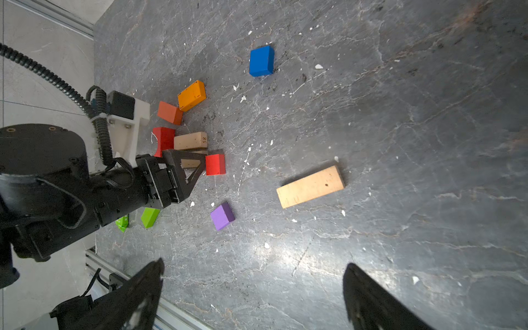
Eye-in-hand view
- So the gripper opens to 0.07 m. Is the blue cube @ column 263, row 55 too wide for it?
- No.
- which way does the purple cube @ column 222, row 217 move in the image to get to the red cube @ column 215, row 161, up or down?
- Up.
- With respect to the image's vertical axis, is the purple cube @ column 222, row 217 displaced down or up from the blue cube @ column 263, row 55?
- Down.
